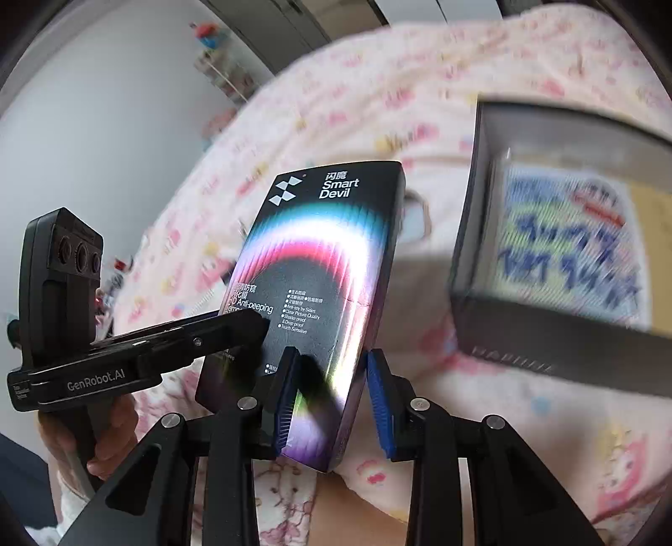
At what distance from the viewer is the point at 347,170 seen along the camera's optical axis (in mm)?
168

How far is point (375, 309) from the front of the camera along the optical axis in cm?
13.3

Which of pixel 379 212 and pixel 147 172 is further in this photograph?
pixel 147 172

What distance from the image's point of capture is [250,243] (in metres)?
0.18

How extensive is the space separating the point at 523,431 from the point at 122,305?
3.433 ft

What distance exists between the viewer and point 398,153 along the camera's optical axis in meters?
0.34

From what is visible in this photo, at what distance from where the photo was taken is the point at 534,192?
174 mm

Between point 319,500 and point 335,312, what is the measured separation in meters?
0.18

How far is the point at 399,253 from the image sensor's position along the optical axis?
256mm

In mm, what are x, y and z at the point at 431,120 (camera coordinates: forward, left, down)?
(321, -154, -260)

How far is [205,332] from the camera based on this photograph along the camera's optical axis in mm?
128

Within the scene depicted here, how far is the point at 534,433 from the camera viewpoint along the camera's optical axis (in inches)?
4.78

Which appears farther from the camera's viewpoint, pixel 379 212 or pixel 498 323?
pixel 379 212

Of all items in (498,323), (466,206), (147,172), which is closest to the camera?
(498,323)

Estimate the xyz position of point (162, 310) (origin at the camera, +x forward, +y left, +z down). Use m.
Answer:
(0.470, 0.365, 0.048)

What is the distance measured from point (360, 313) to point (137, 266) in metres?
0.93

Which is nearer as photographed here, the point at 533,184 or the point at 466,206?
the point at 466,206

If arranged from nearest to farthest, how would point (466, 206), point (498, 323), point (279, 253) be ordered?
point (498, 323) → point (466, 206) → point (279, 253)

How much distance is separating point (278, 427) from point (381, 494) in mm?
149

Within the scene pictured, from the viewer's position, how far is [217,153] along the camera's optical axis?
78.5cm

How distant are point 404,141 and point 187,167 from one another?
2035 millimetres

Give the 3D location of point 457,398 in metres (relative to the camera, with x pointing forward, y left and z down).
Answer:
(0.168, -0.094, 0.084)

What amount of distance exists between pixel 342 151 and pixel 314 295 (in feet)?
1.11
